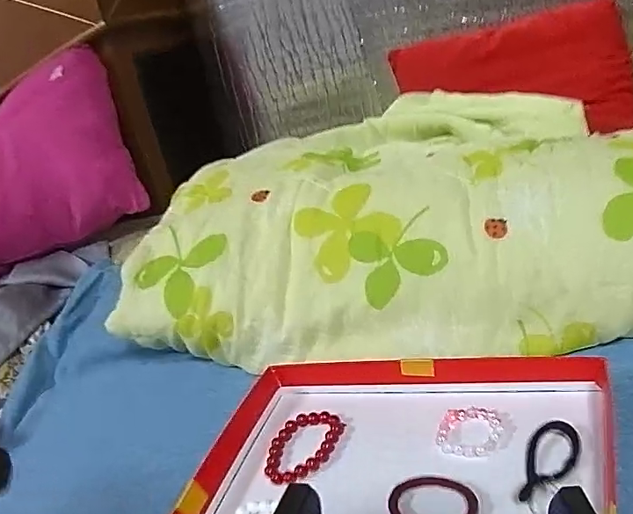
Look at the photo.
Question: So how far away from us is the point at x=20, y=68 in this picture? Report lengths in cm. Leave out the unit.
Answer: 98.9

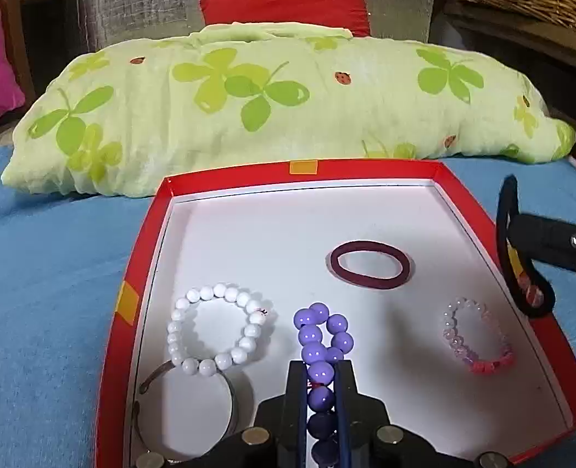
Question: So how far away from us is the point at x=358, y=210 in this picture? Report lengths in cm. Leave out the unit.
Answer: 28.1

